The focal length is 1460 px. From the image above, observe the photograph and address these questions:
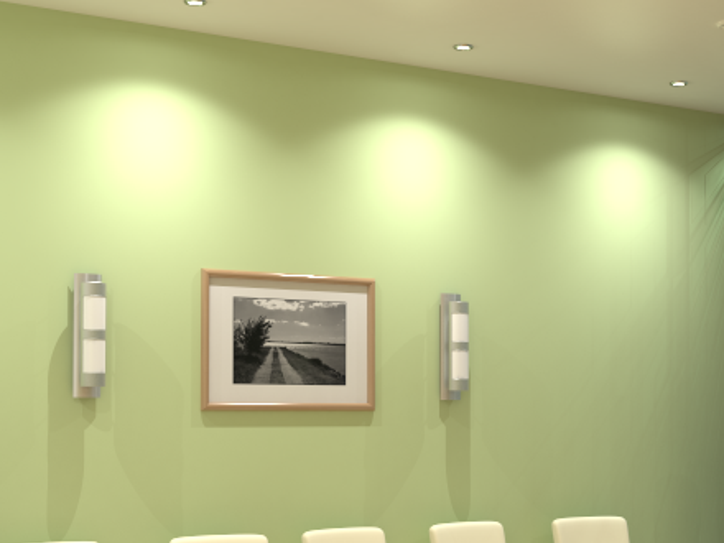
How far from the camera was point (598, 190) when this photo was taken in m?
8.61

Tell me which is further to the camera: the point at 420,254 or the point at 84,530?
the point at 420,254

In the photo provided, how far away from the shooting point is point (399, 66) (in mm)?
7945

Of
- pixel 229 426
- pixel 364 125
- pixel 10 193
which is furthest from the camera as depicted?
pixel 364 125

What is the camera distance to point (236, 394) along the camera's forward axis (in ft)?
23.9

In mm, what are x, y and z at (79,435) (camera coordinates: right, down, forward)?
(-1318, 768, 6840)

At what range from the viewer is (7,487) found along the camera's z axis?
21.8 feet

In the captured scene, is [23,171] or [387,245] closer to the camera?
[23,171]

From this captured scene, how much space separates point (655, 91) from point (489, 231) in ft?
4.46

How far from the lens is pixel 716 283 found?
905 cm

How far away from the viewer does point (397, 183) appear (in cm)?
788

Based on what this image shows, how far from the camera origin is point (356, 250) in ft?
25.3

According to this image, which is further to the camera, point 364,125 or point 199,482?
point 364,125

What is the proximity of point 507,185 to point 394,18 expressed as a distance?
1.55m

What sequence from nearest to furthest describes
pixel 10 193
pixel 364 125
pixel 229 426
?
pixel 10 193
pixel 229 426
pixel 364 125

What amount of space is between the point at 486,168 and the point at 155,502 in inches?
105

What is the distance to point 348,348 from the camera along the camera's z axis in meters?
7.63

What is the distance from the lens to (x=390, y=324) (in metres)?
7.78

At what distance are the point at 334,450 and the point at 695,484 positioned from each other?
2571mm

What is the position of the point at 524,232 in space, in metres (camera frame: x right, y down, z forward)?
(0.92, -0.22, 8.30)

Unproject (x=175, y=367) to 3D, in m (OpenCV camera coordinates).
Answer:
(-0.91, 0.47, 7.12)

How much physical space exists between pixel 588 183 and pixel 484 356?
128 cm

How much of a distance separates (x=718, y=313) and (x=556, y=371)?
4.39ft
